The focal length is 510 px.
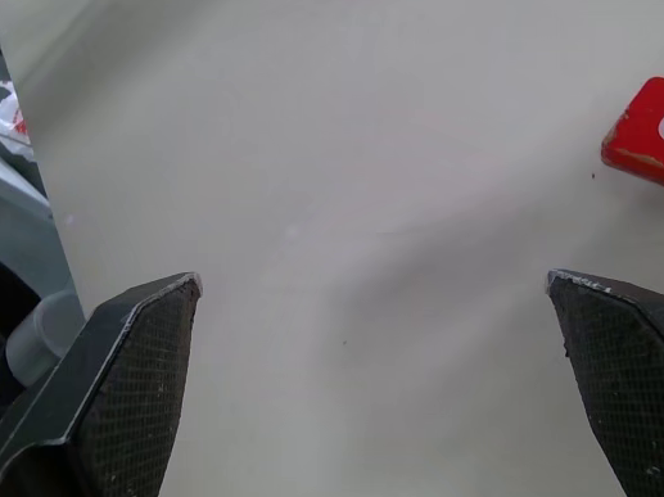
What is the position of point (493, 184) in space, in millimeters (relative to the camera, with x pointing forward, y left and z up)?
(156, -50, 20)

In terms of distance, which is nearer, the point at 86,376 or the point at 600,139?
the point at 86,376

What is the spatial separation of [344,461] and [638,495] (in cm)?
7.8

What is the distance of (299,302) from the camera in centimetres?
16.8

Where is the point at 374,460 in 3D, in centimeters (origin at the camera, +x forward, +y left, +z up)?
(13.1, -1.1, -5.5)

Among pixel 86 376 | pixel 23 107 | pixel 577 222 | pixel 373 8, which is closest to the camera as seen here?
pixel 86 376

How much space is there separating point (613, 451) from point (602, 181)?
0.089 metres

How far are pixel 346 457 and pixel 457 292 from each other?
0.055m

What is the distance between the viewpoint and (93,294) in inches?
8.45

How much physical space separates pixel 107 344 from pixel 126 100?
234 mm

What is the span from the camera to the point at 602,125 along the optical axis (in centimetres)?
15.2

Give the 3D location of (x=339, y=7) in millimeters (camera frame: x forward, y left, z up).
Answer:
(224, -3, 107)

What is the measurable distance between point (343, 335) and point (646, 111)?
0.361 ft

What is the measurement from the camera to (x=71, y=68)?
0.310m

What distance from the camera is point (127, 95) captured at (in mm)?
269

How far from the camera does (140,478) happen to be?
6.9 cm

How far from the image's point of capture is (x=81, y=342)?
0.068m

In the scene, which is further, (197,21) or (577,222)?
(197,21)

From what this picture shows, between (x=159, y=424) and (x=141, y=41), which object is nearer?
(x=159, y=424)

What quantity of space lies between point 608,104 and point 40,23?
1.221ft

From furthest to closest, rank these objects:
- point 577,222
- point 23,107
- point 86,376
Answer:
point 23,107 → point 577,222 → point 86,376

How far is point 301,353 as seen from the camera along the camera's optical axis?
0.158m

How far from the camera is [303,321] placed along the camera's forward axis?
0.164m
